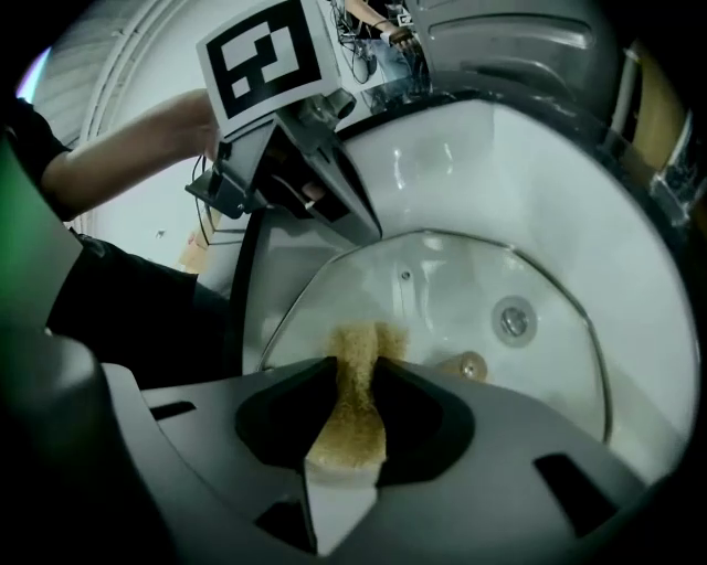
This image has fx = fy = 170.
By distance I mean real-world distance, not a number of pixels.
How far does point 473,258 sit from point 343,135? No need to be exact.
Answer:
Approx. 8 inches.
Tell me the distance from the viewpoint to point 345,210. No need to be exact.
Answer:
Approx. 5 inches.
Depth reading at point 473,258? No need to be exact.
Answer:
Approx. 7 inches.
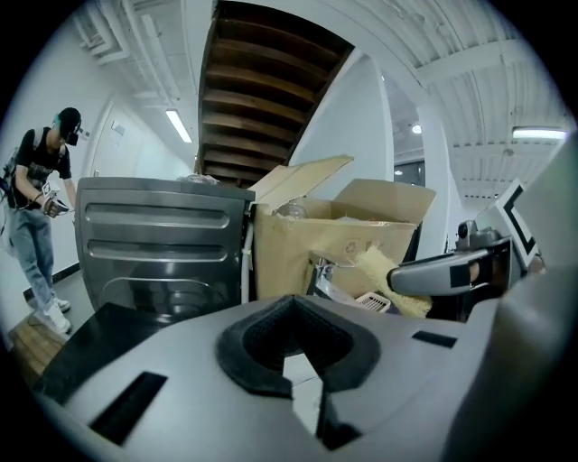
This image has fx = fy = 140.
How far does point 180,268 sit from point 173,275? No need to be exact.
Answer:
Approx. 1 inch.
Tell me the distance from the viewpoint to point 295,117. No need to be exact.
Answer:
Approx. 51 inches.
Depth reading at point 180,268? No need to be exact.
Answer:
Approx. 11 inches.
